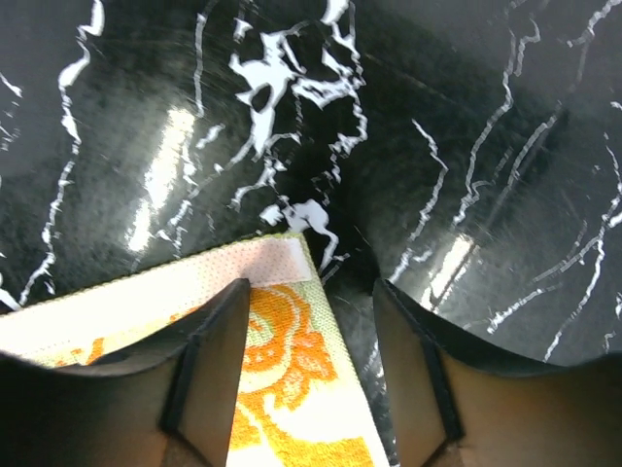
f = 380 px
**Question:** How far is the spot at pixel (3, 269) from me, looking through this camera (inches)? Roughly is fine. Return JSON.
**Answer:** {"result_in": 6}

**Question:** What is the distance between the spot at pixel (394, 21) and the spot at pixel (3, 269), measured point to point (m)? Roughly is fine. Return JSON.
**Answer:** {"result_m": 0.17}

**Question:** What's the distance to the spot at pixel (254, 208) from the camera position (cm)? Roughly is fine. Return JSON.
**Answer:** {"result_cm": 14}

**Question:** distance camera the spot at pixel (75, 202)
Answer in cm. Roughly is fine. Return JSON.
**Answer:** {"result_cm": 14}

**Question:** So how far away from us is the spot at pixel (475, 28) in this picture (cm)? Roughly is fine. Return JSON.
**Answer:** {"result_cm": 12}

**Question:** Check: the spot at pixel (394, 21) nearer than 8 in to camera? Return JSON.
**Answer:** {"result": true}

